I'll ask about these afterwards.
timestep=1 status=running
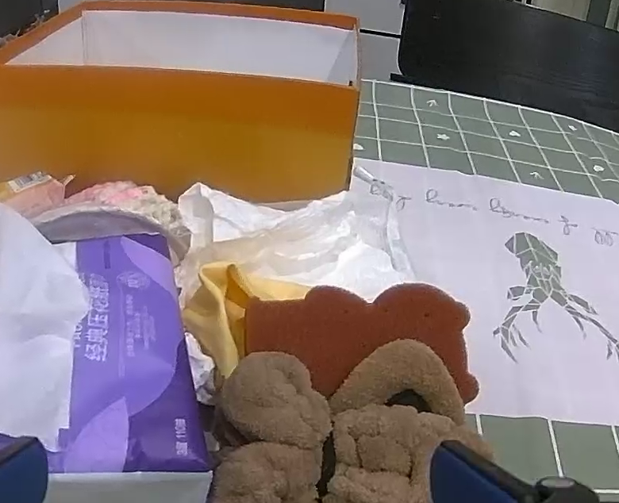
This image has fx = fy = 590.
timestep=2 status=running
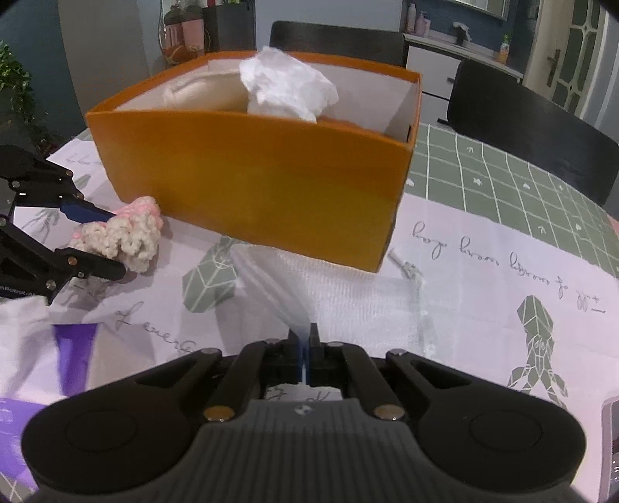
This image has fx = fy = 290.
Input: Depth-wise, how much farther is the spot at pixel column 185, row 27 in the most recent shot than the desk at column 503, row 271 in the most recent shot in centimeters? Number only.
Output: 174.6
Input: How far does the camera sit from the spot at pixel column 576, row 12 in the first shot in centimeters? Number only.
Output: 179.5
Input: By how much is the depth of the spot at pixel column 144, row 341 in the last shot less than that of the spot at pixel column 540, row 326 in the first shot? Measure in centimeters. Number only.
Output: 22.2
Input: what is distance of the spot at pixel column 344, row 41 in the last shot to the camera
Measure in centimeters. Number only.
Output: 67.2
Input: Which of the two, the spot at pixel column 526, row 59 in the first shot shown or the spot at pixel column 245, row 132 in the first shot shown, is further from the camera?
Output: spot at pixel column 526, row 59 in the first shot shown
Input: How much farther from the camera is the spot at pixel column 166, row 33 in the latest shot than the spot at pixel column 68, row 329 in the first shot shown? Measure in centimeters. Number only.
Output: 167.6
